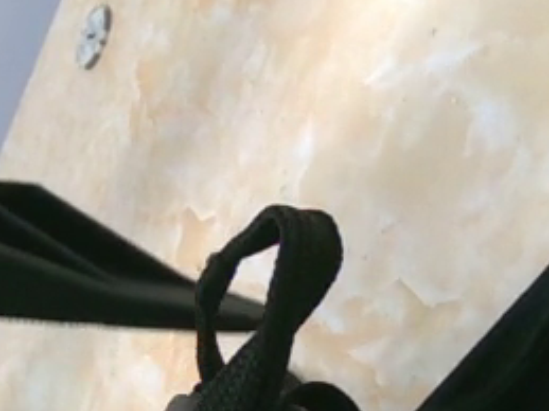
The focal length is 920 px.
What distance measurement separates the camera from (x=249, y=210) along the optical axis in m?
0.358

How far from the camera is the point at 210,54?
42.1 cm

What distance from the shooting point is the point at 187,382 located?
14.28 inches

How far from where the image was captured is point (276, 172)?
347mm

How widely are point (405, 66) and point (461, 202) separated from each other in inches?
2.28

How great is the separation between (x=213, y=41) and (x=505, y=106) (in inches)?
7.74

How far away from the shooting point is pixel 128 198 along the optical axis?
0.459 meters

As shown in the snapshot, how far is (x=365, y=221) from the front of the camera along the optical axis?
0.966 ft

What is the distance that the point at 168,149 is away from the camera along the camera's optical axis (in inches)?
17.02

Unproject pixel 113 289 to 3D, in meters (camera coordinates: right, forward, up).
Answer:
(-0.032, 0.182, -0.017)

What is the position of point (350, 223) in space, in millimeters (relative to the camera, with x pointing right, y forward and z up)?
(25, 300, -6)

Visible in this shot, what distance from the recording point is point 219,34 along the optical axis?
16.55 inches

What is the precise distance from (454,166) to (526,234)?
37 millimetres

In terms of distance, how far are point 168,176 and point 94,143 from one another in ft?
0.358

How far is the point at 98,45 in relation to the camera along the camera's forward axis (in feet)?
1.807

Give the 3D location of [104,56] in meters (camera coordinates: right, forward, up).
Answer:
(-0.099, 0.541, 0.086)
